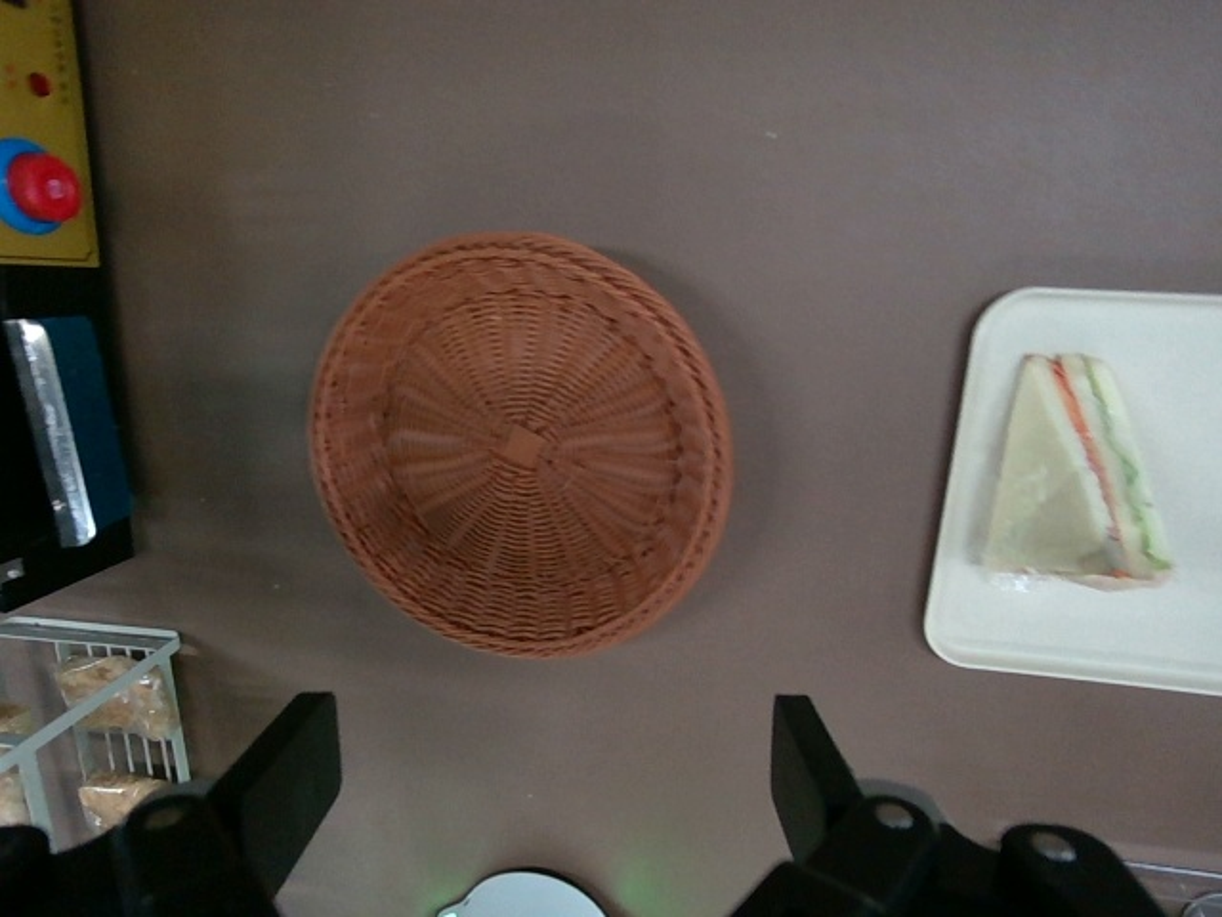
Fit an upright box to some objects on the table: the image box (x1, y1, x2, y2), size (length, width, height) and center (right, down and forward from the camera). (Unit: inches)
1. brown wicker basket: [311, 233, 731, 657], [11.1, 11.1, 2.3], [-2.5, -0.2, 20.5] in

